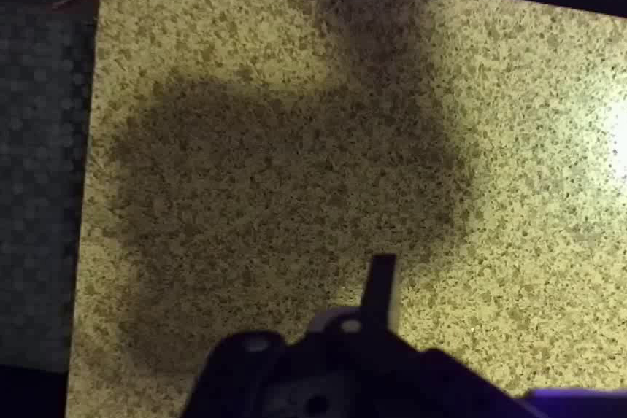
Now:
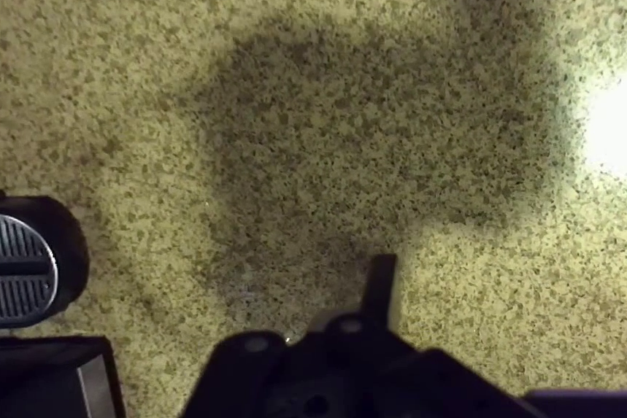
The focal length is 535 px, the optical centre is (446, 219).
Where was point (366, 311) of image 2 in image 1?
on the gripper
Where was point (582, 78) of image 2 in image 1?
out of view
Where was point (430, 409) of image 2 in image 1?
on the gripper
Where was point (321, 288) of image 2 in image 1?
out of view
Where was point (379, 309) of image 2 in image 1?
on the gripper
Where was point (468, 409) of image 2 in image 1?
on the gripper
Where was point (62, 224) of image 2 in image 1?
out of view
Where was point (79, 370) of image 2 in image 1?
out of view
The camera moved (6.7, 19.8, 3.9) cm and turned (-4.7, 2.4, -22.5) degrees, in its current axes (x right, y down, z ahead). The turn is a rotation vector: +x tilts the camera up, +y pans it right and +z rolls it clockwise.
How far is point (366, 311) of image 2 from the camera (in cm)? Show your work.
Match in image 1: it moves with the camera, so can't triangulate
Depth by eye ≈ 12.6 cm
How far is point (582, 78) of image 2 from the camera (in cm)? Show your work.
Match in image 1: out of view, so can't triangulate
Depth by eye ≈ 39.5 cm
